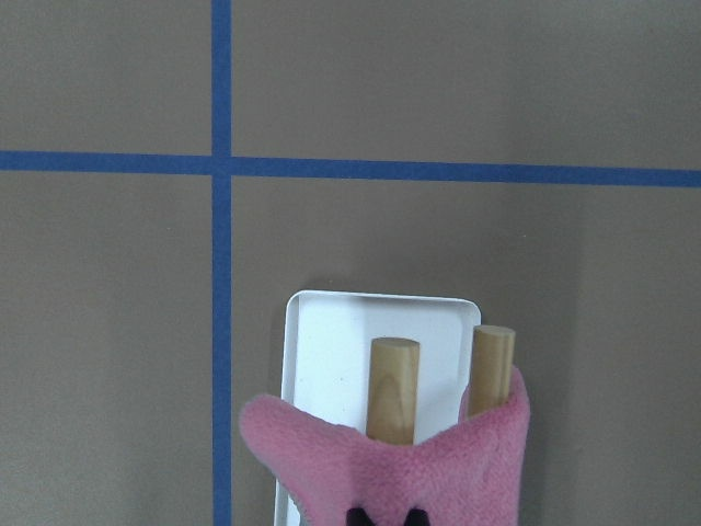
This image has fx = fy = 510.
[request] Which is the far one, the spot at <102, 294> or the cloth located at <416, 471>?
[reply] the spot at <102, 294>
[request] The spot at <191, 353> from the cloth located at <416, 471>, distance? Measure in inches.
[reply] ~6.9 in
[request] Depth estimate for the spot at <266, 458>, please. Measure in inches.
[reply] ~6.2 in
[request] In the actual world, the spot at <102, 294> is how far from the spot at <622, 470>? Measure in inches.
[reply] ~12.4 in
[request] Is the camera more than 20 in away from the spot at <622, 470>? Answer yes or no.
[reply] no
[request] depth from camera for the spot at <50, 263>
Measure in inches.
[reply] ~10.6 in
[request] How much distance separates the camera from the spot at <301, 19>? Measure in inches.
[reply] ~10.6 in
